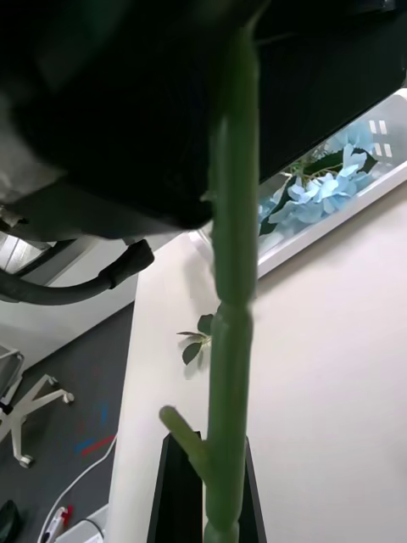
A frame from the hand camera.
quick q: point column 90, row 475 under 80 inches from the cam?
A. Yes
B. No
A
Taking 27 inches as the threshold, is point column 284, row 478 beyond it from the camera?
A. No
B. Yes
A
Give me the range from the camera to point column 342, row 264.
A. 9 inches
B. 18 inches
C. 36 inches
B
